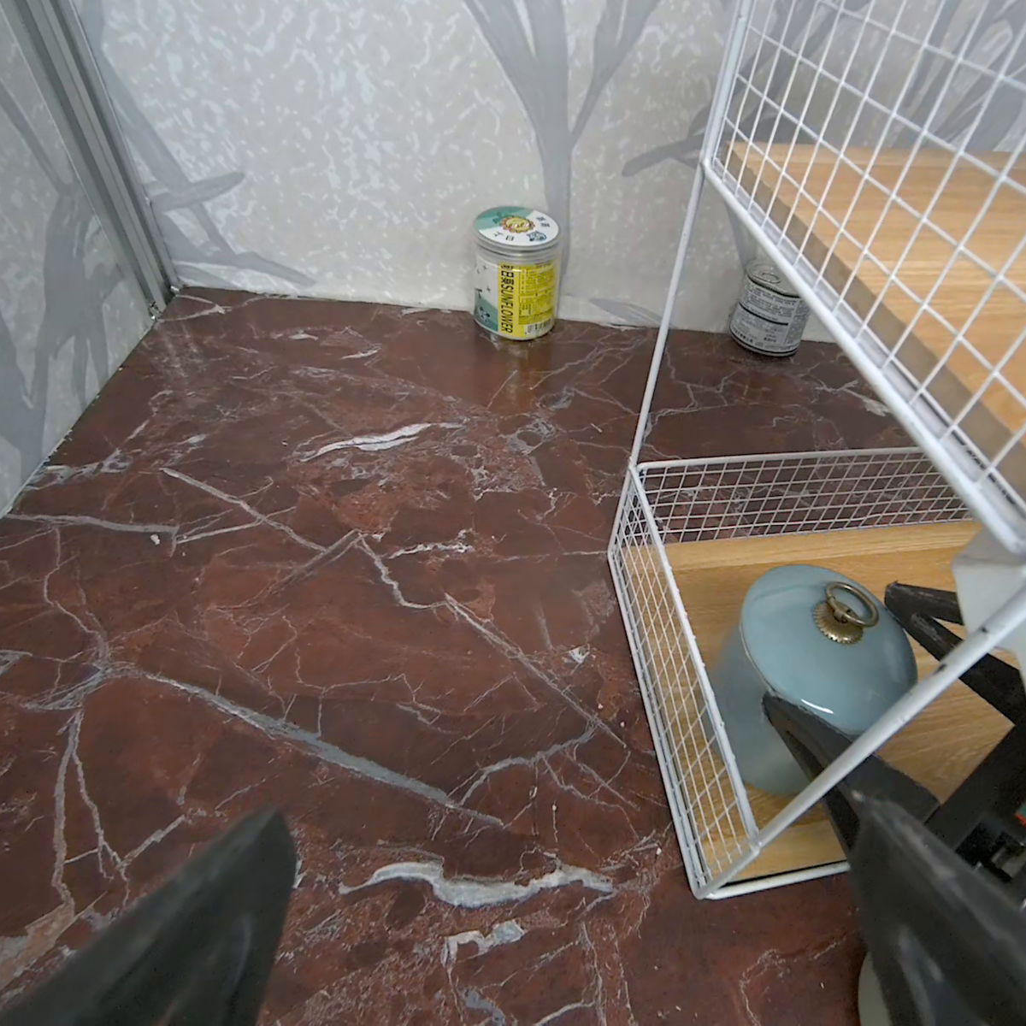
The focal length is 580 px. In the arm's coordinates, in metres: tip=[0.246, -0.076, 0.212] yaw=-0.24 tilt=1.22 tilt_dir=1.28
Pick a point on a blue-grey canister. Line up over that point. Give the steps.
Blue-grey canister: pixel (816, 646)
Going straight down, the gripper lands at: (508, 986)
Offset right in the image ≈ 0.123 m
Offset up in the image ≈ 0.103 m
Image right, in the arm's axes = (cos(yaw), sin(yaw)) = (cos(-0.24), sin(-0.24)) = (0.971, -0.238)
Image up, in the arm's axes = (-sin(yaw), cos(yaw)) = (0.238, 0.971)
Move = offset right × image right + offset up × image up = 0.123 × (0.971, -0.238) + 0.103 × (0.238, 0.971) = (0.144, 0.071) m
New position = tip + move = (0.246, -0.076) + (0.144, 0.071) = (0.390, -0.005) m
Length of the move = √(0.144² + 0.071²) = 0.161 m
Lined up to begin with (within 0.02 m)? 0.161 ≥ 0.02, so no
